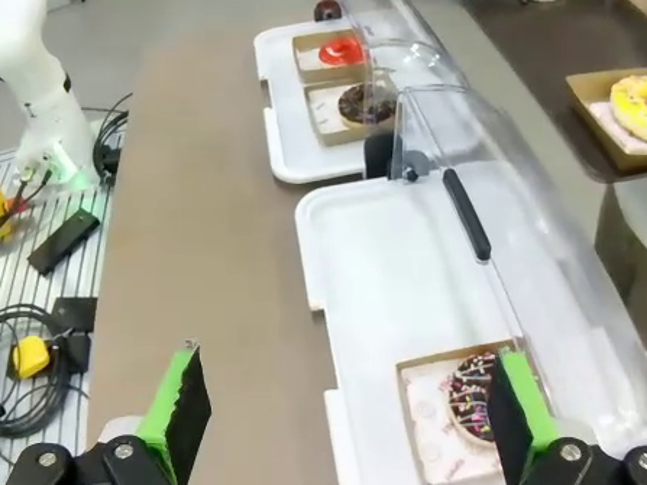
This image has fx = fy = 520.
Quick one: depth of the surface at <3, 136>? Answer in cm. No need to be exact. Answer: 240 cm
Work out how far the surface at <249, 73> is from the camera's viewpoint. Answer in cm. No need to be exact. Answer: 93 cm
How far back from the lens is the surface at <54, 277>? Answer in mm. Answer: 848 mm
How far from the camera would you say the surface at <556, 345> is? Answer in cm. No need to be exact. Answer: 37 cm
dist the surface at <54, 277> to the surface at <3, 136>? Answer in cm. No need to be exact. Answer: 207 cm
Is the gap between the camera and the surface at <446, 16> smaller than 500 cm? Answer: Yes
